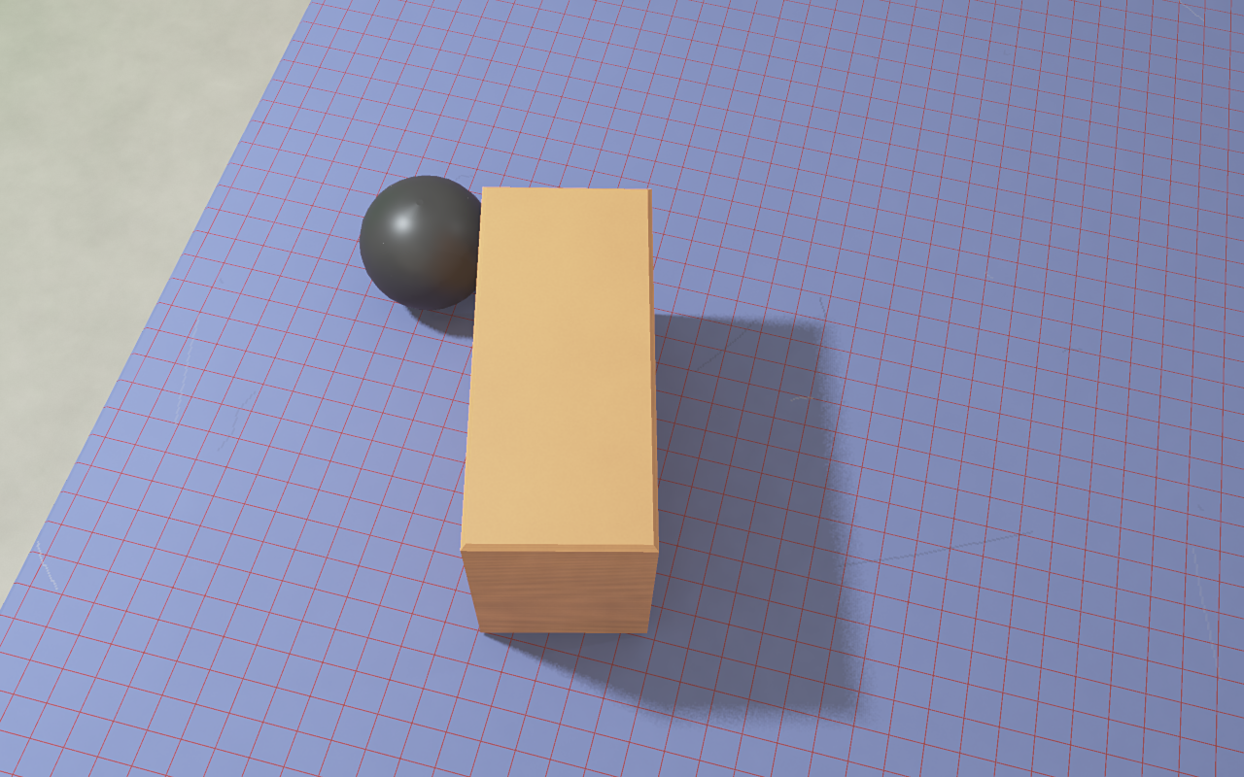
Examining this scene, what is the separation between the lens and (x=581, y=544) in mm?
308

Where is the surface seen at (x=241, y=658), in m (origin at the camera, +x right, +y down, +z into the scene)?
(-0.111, 0.079, 0.363)

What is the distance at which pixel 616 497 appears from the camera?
0.31 metres

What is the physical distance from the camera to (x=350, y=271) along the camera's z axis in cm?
42.8

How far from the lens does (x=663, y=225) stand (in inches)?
17.33

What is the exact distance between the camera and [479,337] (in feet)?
1.10

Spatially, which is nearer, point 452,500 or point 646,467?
point 646,467

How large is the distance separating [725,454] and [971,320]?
10.1cm

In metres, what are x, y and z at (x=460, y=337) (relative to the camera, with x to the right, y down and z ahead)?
(-0.054, -0.017, 0.416)

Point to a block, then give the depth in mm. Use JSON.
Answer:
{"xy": [563, 414], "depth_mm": 325}

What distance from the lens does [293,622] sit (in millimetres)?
368

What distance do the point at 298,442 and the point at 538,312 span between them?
0.11 meters

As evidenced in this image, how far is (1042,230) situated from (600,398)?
20.3 centimetres

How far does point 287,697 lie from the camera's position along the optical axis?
358 millimetres

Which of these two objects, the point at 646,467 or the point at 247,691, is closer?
the point at 646,467

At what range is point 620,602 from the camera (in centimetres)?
34.3

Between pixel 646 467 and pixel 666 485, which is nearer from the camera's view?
pixel 646 467

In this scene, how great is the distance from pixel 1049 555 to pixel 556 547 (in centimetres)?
16.8
